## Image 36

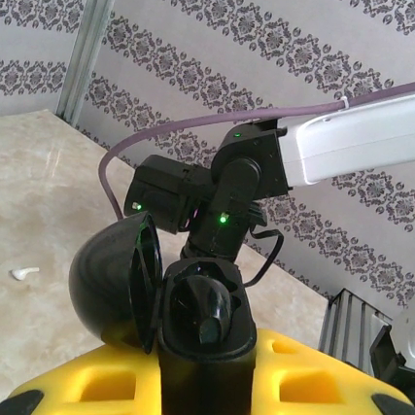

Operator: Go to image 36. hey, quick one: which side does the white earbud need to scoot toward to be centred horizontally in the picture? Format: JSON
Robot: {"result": "right"}
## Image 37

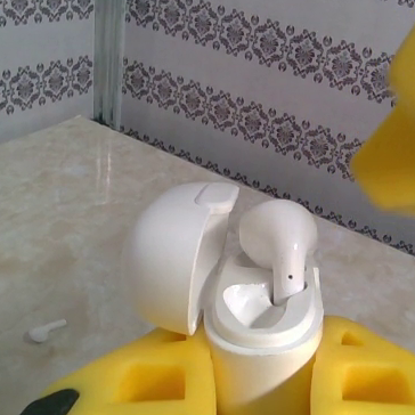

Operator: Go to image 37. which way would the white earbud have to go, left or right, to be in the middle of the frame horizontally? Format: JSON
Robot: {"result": "left"}
